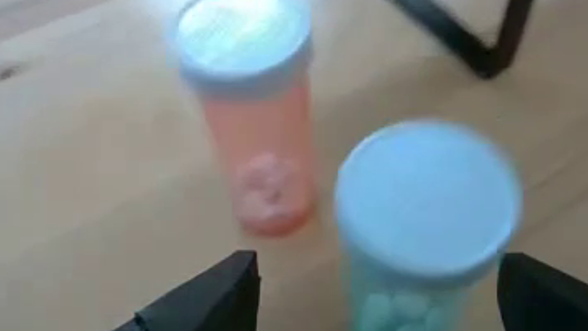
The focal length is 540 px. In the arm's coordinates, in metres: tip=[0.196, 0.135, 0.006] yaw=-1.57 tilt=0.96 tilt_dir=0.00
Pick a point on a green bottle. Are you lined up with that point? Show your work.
Green bottle: pixel (418, 250)
Going straight down, the gripper lands at: (391, 278)
Gap right in the image ≈ 0.002 m
Gap up in the image ≈ -0.008 m (measured parallel to the ground, though from here the point appears above the landing spot)
Image right, in the arm's axes = (cos(yaw), sin(yaw)) = (cos(-1.57), sin(-1.57)) = (0.001, -1.000)
Image up, in the arm's axes = (-sin(yaw), cos(yaw)) = (1.000, 0.001)
Move = gap right × image right + gap up × image up = 0.002 × (0.001, -1.000) + (-0.008) × (1.000, 0.001) = (-0.008, -0.002) m
Goal = tip + move = (0.196, 0.135) + (-0.008, -0.002) = (0.188, 0.133) m
Distance to move = √((-0.008)² + (-0.002)²) = 0.008 m
Lined up (within 0.02 m)? 0.008 < 0.02, so yes
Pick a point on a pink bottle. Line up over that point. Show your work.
Pink bottle: pixel (252, 111)
Going straight down, the gripper lands at: (391, 278)
Gap right in the image ≈ -0.026 m
Gap up in the image ≈ 0.021 m
Image right, in the arm's axes = (cos(yaw), sin(yaw)) = (cos(-1.57), sin(-1.57)) = (0.001, -1.000)
Image up, in the arm's axes = (-sin(yaw), cos(yaw)) = (1.000, 0.001)
Move = gap right × image right + gap up × image up = -0.026 × (0.001, -1.000) + 0.021 × (1.000, 0.001) = (0.021, 0.026) m
Goal = tip + move = (0.196, 0.135) + (0.021, 0.026) = (0.217, 0.161) m
Distance to move = √(0.021² + 0.026²) = 0.033 m
Already lined up (within 0.02 m)? 0.033 ≥ 0.02, so no
